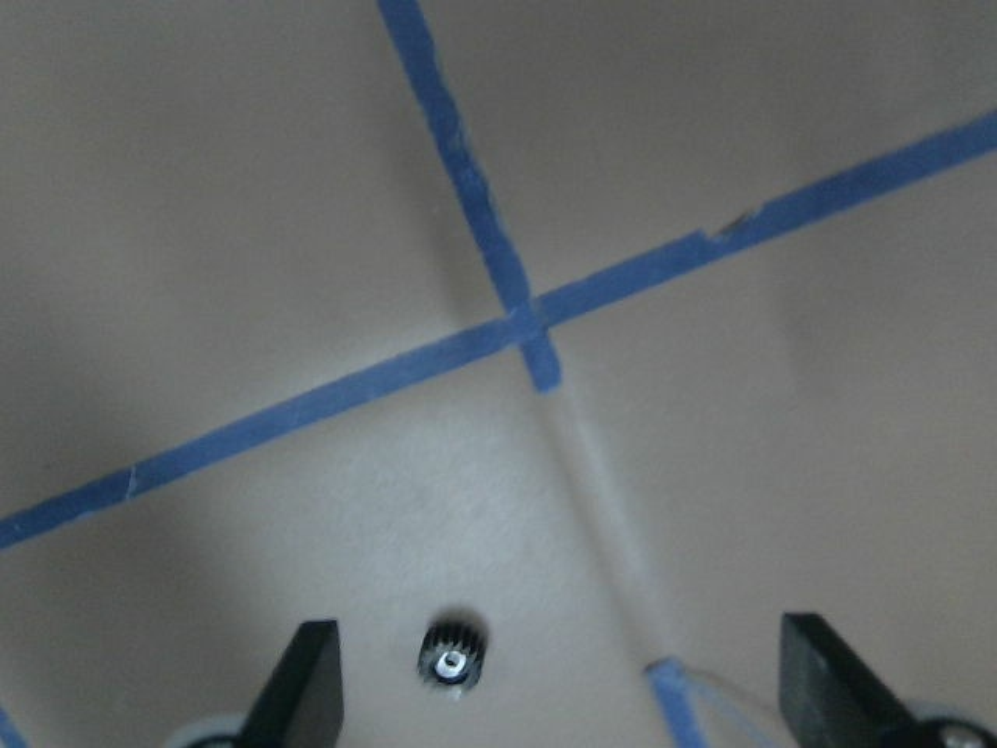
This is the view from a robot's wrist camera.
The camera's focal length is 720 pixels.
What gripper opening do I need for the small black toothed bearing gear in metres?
0.020 m
